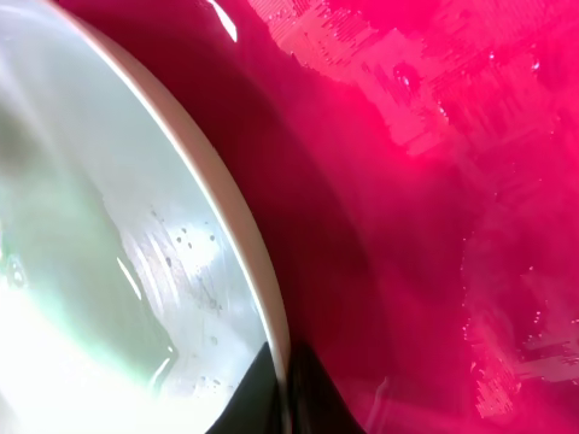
Measure how far the point at (148, 21) and the plate located at (63, 217) are from each other. Give it in m.
0.069 m
Range to the plate located at (63, 217)? Give it in m.
0.123 m
What's the distance to the point at (7, 412) from the camera position? Give it in m.
0.158 m
Looking at this photo, what's the depth of the point at (414, 256)? Give it in m.
0.078 m
the camera and the point at (309, 176) less than 0.05 m apart? (yes/no)
no
The point at (461, 314) — depth? Give it in m.
0.077 m
i need the depth for the point at (4, 336)
Give it in m.
0.155 m
Along the viewing direction, how far away is the point at (148, 21)? Give it in m.
0.088 m
